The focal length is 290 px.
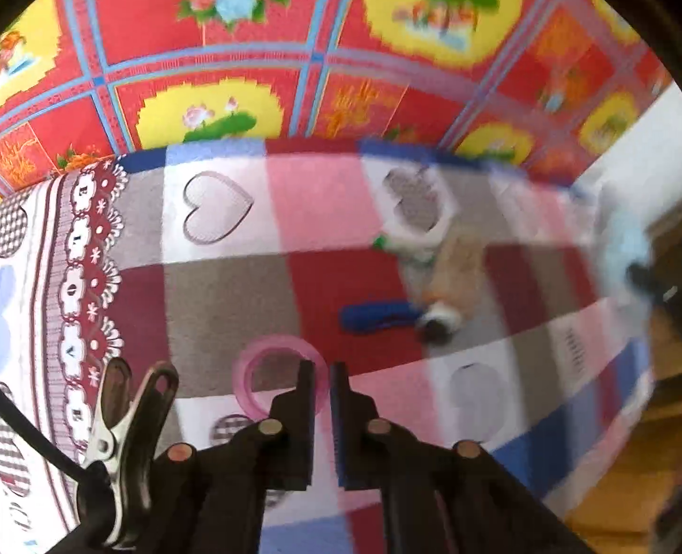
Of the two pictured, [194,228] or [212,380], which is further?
[194,228]

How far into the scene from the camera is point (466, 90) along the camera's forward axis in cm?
19.7

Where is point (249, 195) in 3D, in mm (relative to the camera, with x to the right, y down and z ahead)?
(-62, -56, 186)

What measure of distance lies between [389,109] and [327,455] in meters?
0.26

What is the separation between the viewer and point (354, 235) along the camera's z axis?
0.20m

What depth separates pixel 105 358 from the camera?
0.400 ft

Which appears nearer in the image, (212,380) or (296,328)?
(212,380)

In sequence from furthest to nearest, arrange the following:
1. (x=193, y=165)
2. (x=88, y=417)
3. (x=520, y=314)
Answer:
(x=520, y=314), (x=193, y=165), (x=88, y=417)

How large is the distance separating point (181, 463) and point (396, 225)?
0.19 m

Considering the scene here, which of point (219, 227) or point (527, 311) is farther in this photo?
point (527, 311)

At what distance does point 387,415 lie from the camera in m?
0.15

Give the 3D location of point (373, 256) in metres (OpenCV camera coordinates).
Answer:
(0.022, -0.014, 0.193)

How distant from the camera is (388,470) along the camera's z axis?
0.06m

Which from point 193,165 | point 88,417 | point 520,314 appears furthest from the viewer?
point 520,314

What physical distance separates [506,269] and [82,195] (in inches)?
13.92

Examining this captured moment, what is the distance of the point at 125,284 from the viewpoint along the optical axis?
0.14 meters

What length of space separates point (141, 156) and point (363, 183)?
0.583 ft

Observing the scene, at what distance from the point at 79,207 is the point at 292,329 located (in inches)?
7.38

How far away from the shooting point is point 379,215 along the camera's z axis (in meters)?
0.21

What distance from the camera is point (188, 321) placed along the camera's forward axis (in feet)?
0.48

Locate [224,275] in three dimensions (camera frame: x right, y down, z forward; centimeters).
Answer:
(-6.8, -0.1, 16.2)

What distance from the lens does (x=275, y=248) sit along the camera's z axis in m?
0.18

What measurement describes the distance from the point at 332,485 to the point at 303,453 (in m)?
0.09
